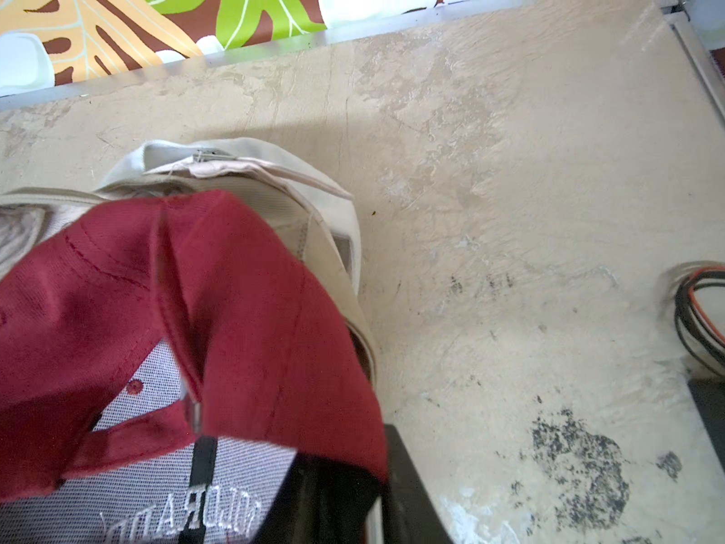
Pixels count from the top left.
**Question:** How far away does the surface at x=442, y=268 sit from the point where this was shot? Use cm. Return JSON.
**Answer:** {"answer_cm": 21.6}

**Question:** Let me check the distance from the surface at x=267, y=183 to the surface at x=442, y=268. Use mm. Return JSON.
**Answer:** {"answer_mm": 132}

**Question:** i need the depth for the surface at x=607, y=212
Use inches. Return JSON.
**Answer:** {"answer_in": 8.6}

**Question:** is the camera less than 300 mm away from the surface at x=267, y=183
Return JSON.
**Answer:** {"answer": true}

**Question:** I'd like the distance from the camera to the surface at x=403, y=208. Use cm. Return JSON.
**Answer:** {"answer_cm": 23.0}

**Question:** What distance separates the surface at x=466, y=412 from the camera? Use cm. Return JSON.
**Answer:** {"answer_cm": 19.1}

